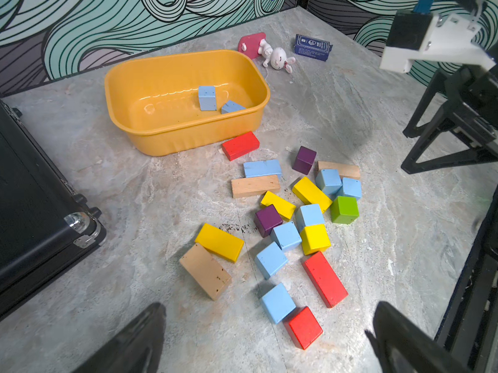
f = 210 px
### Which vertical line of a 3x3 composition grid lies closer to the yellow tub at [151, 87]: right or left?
Left

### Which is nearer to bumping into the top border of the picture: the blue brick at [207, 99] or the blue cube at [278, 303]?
The blue brick

